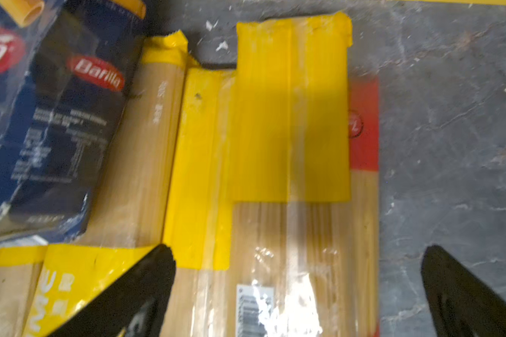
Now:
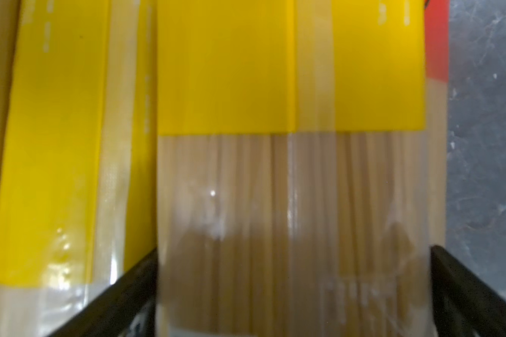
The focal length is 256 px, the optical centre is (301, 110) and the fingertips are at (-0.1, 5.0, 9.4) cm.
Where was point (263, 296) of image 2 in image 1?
[276, 271]
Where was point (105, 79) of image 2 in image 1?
[210, 175]
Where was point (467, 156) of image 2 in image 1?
[402, 212]
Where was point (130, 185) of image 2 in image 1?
[220, 222]
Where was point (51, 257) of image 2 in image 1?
[187, 255]
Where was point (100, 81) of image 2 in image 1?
[207, 176]
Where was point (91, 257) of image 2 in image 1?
[201, 255]
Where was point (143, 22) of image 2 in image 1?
[226, 149]
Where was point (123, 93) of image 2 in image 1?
[217, 181]
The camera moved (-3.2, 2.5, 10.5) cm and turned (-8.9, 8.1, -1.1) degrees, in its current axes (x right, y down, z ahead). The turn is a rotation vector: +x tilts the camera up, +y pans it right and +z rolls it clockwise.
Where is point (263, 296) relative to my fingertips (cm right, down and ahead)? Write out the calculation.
Match in image 1: (276, 271)
Lens distortion: small, but non-square pixels can throw off triangulation
Depth by eye: about 6.6 cm
Right of the camera: about -1.0 cm
Down from the camera: about 4.5 cm
Offset = (right, down, depth) - fingertips = (-1.0, 4.5, 6.6) - (-0.1, 5.0, 9.4) = (-0.9, -0.5, -2.8) cm
Between the fingers? maybe
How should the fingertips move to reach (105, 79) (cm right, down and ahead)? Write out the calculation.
Match in image 1: (210, 175)
Lens distortion: small
Without the rotation = (210, 175) rotated by (8.9, -8.1, 1.1) degrees = (169, 134)
Parallax in x = 169 - 105 = 64 px
Pixels from centre = 169 - 301 = -132 px
Depth = (focal length * move right - pixels from centre * move ahead) / parallax = (256 * (-3.2) - (-132) * 10.5) / 64 = (-819.2 - (-1386)) / 64 = 566.8 / 64 = 8.9 cm
Right of the camera = (x - centre x) * depth / focal length = (105 - 301) * 8.9 / 256 = -6.8 cm
Down from the camera = (y - centre y) * depth / focal length = (79 - 110) * 8.9 / 256 = -1.1 cm
Offset = (right, down, depth) - fingertips = (-6.8, -1.1, 8.9) - (-0.1, 5.0, 9.4) = (-6.7, -6.1, -0.5) cm
Between the fingers? no
